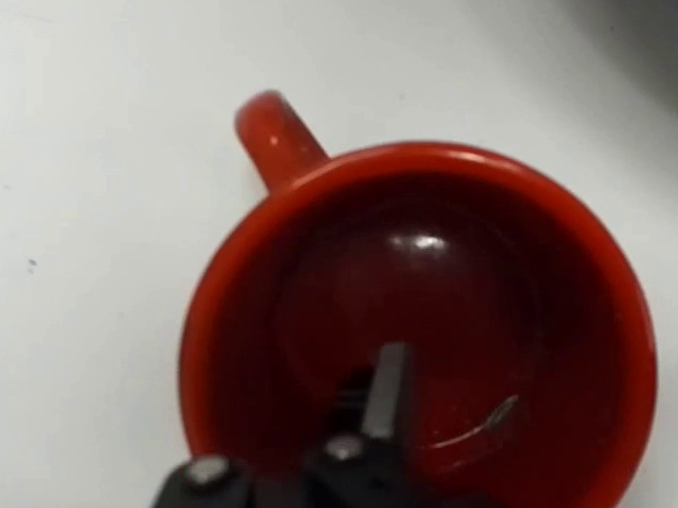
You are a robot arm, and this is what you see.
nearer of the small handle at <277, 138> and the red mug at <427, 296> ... small handle
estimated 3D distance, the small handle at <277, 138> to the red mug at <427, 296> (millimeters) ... 64
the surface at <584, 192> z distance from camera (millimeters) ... 218
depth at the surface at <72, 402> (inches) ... 9
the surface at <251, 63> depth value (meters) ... 0.23
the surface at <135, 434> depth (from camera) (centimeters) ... 23
